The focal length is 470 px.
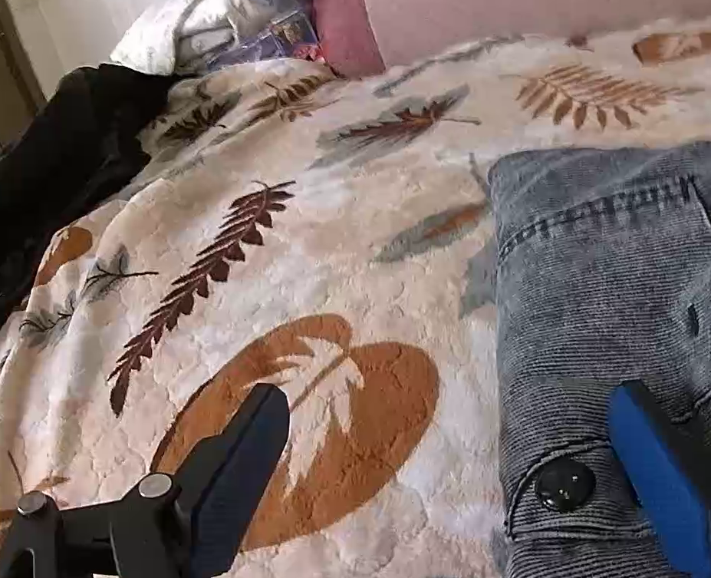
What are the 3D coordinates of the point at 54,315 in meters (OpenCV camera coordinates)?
(-0.262, 0.026, 0.345)

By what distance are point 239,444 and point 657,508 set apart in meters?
0.086

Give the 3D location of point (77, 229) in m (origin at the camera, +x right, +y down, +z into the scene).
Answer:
(-0.293, -0.055, 0.427)

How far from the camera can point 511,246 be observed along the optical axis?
16.4 cm

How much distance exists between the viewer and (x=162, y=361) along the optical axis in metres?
0.249

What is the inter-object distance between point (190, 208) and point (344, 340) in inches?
9.15

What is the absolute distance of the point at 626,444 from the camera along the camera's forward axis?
88mm

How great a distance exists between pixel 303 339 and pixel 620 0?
1.978ft

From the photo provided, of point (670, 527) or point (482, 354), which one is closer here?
point (670, 527)

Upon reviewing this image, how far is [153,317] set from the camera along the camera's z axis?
0.939 feet

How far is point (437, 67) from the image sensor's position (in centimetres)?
49.0

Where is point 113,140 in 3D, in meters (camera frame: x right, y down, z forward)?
(-0.358, -0.203, 0.592)

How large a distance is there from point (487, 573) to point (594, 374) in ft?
0.219

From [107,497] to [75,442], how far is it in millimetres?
51

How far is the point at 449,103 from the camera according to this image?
396 millimetres

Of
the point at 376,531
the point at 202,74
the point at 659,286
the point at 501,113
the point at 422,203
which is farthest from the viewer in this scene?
the point at 202,74

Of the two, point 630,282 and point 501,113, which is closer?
point 630,282

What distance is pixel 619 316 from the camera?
0.116 metres

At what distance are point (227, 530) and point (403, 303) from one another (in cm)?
15.3

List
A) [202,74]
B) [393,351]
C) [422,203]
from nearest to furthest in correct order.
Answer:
[393,351], [422,203], [202,74]

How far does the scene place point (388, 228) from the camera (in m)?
0.274

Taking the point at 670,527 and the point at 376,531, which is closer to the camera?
the point at 670,527

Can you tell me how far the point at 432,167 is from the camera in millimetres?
310
